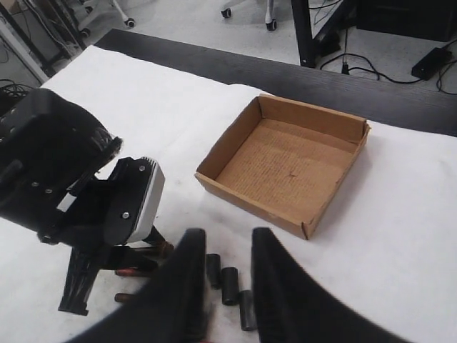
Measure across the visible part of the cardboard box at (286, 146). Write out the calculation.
True size ≈ 15.8 cm
Edges: (249, 211), (310, 105)
Size in pixels = √((310 - 249)² + (211 - 105)²) = 122 px
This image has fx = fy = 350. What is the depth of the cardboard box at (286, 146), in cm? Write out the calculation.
Depth = focal length × true size / size in pixels = 350 × 15.8 / 122 = 45.3 cm
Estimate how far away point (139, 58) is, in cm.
72.3
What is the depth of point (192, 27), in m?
2.19
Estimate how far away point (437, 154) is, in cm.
39.8
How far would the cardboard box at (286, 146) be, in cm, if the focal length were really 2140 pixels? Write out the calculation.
Depth = focal length × true size / size in pixels = 2140 × 15.8 / 122 = 277.1 cm
